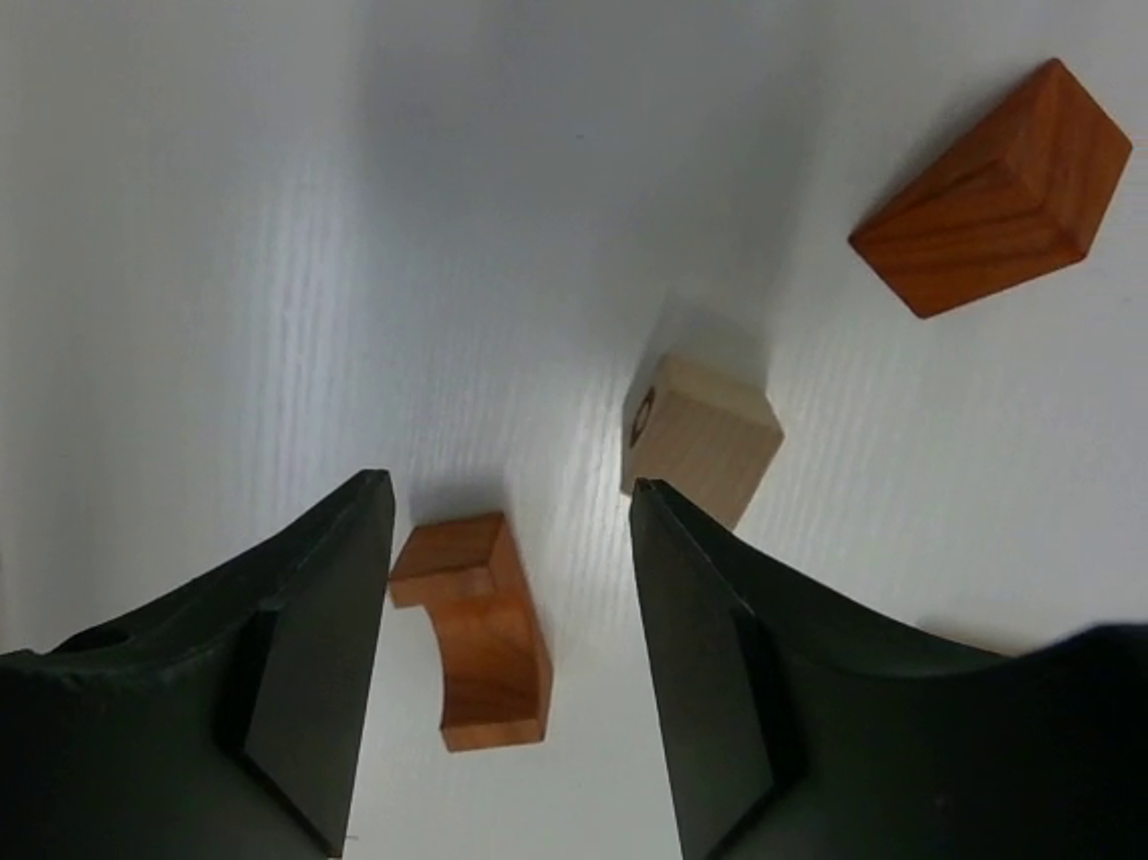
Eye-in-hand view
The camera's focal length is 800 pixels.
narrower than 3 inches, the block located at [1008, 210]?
yes
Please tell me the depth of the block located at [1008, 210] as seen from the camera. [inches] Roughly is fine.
7
